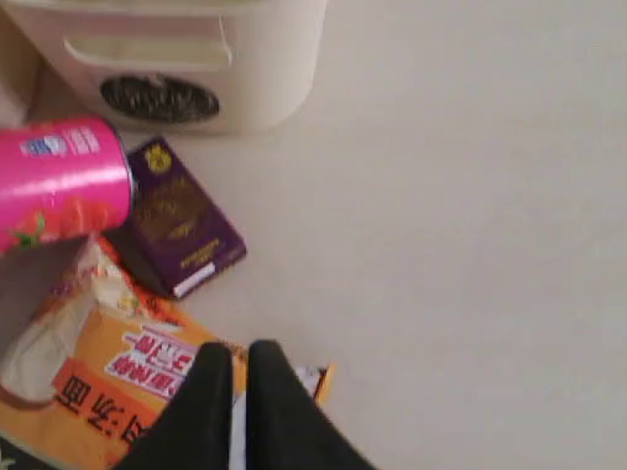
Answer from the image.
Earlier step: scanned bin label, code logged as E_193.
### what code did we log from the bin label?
The logged bin label code was E_193.

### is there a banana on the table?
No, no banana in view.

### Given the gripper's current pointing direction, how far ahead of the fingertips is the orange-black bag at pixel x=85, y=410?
Close to 0.146 m.

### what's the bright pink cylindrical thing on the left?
It's a pink drink can lying on its side.

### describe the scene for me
A few items are grouped on the left side of a pale surface: a pink can, a small dark purple box and an orange packet with Chinese text. A cream-colored object with a dark oval on it sits at the top left. The right side is empty, and dark gripper fingers show at the bottom.

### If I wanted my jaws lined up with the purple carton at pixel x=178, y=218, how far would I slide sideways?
Looks like 0.034 m to the left.

